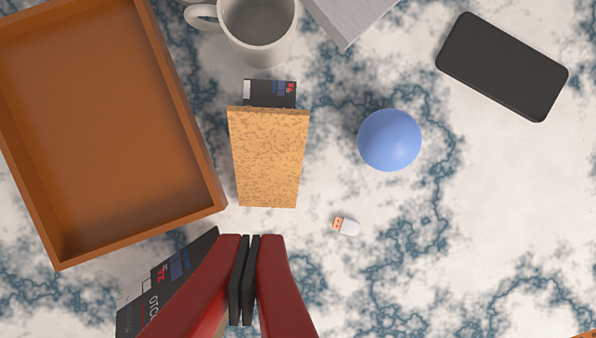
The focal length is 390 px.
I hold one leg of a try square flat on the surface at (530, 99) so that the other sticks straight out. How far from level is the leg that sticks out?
approx. 90°
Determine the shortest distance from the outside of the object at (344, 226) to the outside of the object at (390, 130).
approx. 6.6 centimeters
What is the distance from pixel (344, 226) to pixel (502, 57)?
approx. 25.9 centimeters
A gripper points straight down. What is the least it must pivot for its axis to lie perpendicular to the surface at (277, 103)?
approx. 0°
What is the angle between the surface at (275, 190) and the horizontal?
approx. 54°
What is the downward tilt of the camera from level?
approx. 84°
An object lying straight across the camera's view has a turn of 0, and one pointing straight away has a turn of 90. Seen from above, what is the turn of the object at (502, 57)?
approx. 28°
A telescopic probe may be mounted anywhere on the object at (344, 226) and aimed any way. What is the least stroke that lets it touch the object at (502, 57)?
approx. 19.3 centimeters
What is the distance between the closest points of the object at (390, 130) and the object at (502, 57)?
approx. 7.2 centimeters
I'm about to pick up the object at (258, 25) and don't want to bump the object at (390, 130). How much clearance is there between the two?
approx. 10.7 centimeters
